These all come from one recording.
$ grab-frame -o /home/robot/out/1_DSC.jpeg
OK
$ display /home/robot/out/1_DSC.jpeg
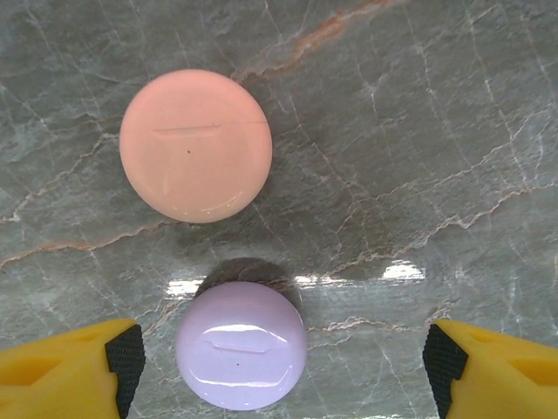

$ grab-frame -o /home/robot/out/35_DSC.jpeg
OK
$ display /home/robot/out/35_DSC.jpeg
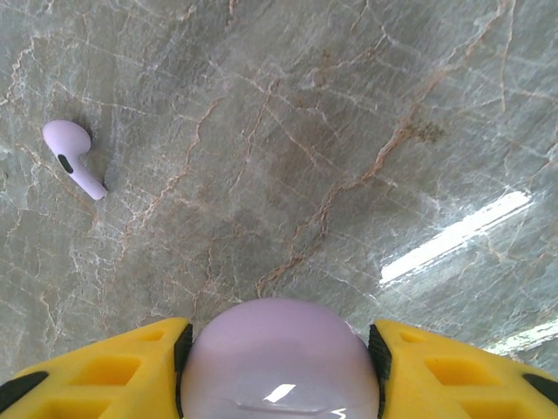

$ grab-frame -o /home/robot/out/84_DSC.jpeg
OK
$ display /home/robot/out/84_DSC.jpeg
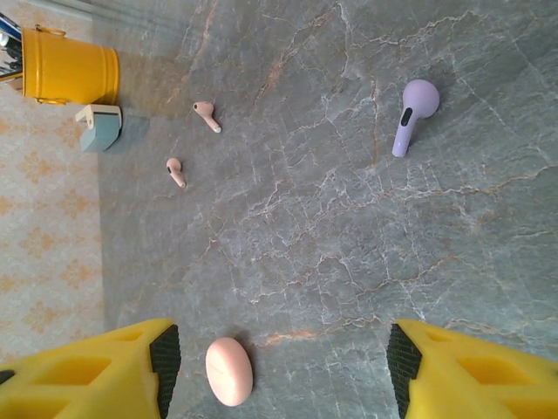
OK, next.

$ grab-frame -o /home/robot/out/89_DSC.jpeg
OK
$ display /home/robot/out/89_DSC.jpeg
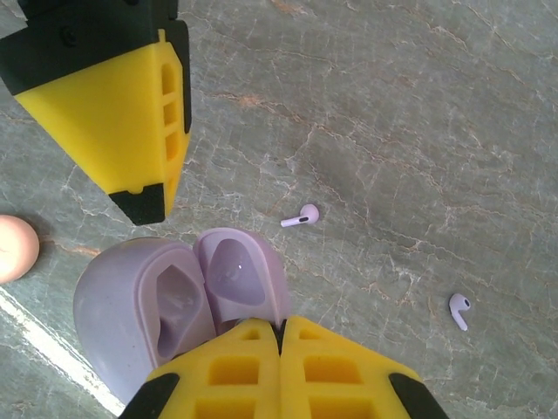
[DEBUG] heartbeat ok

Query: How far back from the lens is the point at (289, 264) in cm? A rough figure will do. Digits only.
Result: 29
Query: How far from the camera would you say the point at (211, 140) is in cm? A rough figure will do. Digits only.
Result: 29
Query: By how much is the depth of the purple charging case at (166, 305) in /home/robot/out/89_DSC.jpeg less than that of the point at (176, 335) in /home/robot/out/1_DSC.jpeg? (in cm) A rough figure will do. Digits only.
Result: 5
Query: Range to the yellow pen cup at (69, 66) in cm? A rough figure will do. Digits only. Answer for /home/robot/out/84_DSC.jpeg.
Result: 47
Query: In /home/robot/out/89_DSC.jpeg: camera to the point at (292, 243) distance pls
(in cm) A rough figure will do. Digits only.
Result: 29
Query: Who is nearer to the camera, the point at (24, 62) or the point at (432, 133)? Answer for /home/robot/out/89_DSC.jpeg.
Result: point at (24, 62)
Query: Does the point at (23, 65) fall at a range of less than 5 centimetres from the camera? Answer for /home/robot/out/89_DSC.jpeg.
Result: No
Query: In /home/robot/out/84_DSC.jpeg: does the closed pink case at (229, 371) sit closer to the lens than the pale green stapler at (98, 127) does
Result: Yes
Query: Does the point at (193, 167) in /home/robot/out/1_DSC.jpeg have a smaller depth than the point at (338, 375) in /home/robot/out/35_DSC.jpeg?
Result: No
